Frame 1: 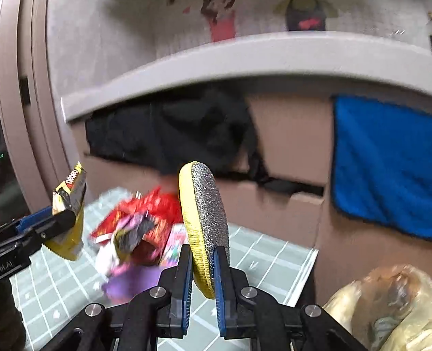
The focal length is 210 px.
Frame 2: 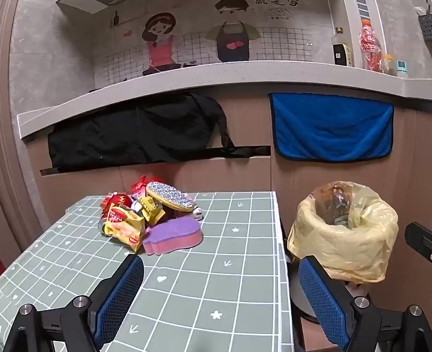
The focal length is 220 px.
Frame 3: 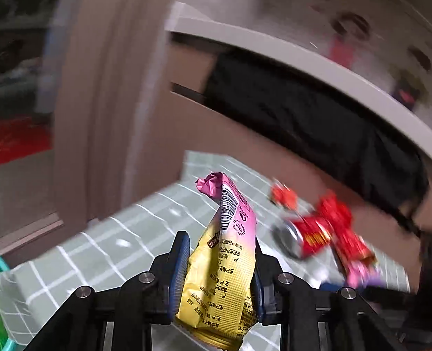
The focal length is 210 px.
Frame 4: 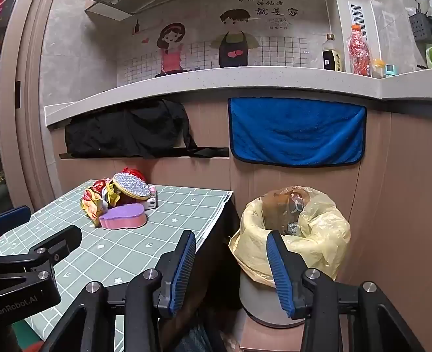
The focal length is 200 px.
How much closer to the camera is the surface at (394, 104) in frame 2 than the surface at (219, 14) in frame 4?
46.4 cm.
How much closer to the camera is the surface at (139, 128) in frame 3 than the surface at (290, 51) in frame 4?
17.8 cm.
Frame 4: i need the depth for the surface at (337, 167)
46.5 cm.
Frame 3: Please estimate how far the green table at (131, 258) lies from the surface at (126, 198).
67.0 cm.
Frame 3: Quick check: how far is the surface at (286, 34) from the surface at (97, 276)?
119.8 cm.
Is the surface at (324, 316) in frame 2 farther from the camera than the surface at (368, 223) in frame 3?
Nope.
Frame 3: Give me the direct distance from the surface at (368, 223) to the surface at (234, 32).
59.9 cm.
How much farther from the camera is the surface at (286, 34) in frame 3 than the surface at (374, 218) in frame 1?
64.3 cm.
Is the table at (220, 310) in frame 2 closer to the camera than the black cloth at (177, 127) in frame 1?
Yep.
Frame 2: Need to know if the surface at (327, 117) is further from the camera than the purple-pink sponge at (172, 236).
Yep.
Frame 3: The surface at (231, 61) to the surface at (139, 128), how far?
38.0 cm.
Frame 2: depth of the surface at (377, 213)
37.0 cm.
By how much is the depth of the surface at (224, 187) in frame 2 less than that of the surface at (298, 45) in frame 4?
25.1 cm.
